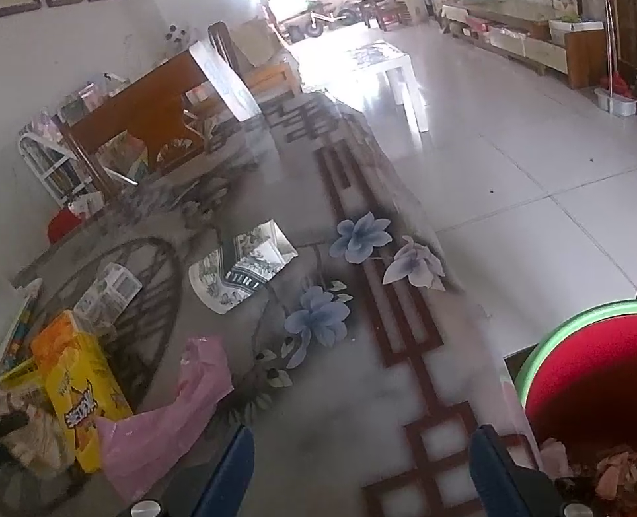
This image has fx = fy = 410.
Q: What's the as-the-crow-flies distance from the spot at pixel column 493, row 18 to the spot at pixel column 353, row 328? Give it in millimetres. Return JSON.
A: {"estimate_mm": 3039}
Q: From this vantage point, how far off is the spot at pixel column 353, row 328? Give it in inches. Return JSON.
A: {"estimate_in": 11.1}
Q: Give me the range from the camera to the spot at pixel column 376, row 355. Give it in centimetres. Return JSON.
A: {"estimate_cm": 25.7}
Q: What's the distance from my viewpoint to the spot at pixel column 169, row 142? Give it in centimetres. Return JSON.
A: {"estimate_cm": 78.4}
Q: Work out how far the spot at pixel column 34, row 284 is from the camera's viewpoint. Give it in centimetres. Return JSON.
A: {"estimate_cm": 62.1}
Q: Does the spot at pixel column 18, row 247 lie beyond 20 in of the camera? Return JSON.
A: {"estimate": true}
